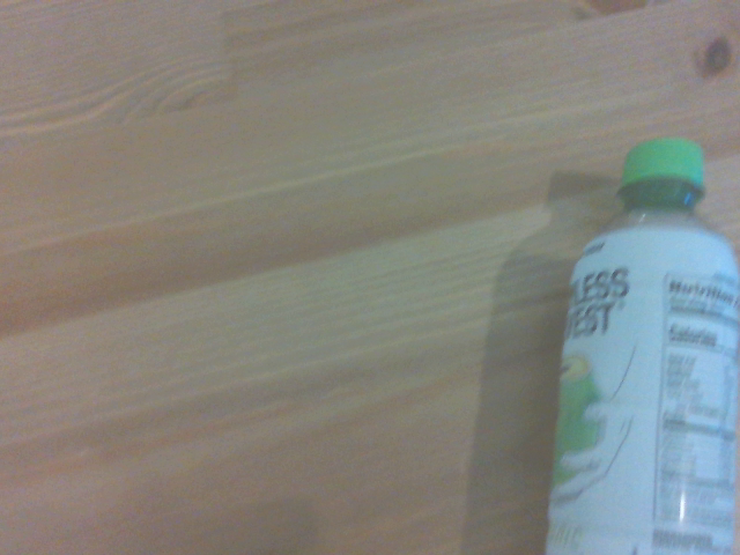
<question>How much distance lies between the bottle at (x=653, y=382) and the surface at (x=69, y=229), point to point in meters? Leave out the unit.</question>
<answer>0.238</answer>
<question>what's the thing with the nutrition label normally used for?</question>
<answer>it's used for holding a drink.</answer>
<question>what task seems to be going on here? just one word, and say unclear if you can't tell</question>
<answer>unclear</answer>
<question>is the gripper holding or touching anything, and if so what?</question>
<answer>nothing that can be seen</answer>
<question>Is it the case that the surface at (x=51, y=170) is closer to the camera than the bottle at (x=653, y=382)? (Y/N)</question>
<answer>N</answer>
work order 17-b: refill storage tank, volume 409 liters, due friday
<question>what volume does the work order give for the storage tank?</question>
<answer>the work order gives 409 liters.</answer>
